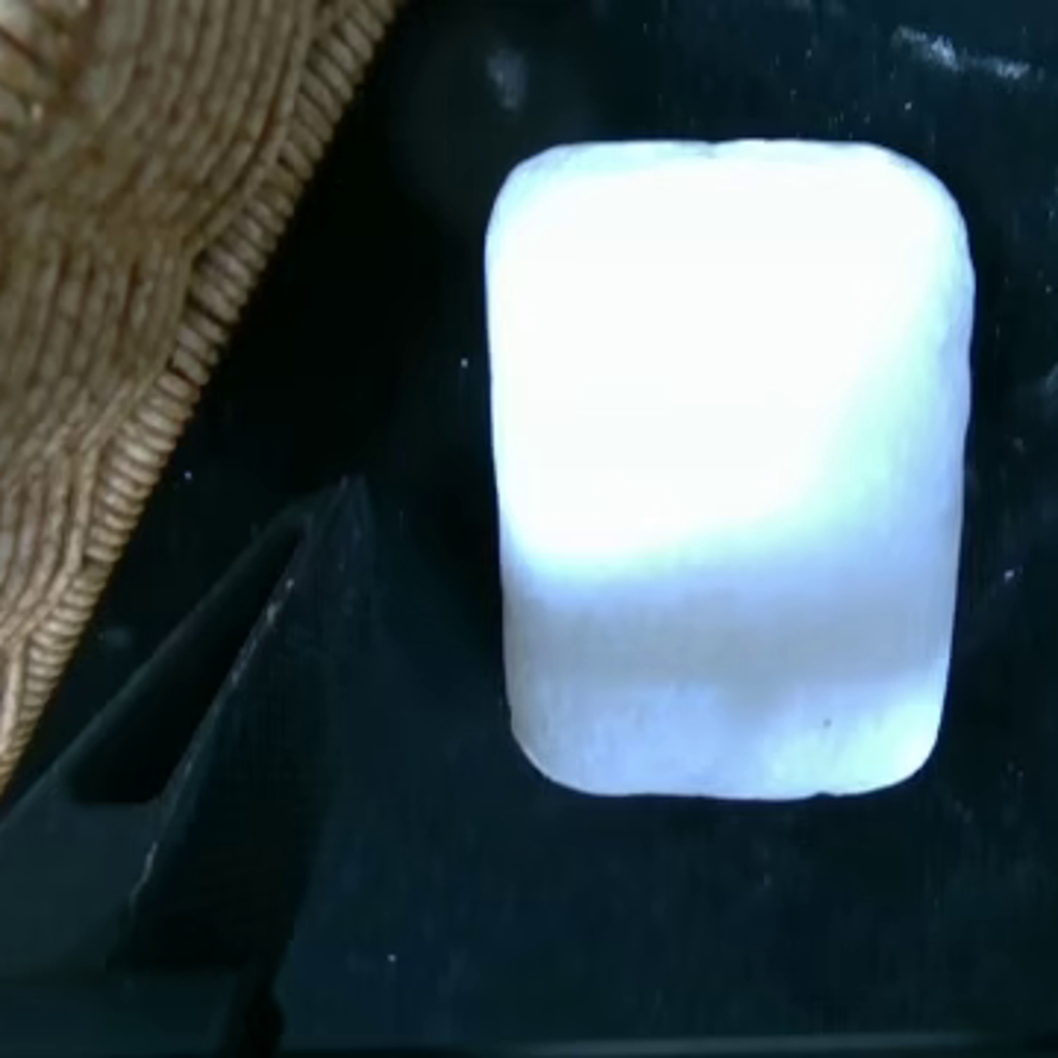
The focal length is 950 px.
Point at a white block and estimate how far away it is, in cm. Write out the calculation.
Pixel: (730, 468)
Endpoints: (730, 142), (730, 797)
Apparent span = 797 - 142 = 655 px
Physical span: about 8.3 cm
Depth = focal length * physical span / apparent span = 950 * 8.3 / 655 = 12.0 cm
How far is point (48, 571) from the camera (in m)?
0.126
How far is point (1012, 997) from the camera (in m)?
0.162
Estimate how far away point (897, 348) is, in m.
0.113
